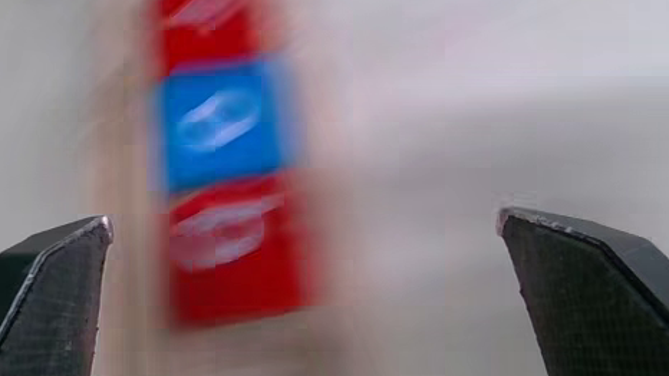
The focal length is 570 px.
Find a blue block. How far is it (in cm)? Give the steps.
Location: (221, 115)
Edge pixels: (161, 135), (282, 115)
Span in pixels = sqrt((282 - 161)^2 + (135 - 115)^2) = 123 px
Real span ≈ 3.1 cm
Distance = focal length * real span / span in pixels = 570 * 3.1 / 123 = 14.4 cm
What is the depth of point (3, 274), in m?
0.071
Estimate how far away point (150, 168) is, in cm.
14.5
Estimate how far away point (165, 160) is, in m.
0.141
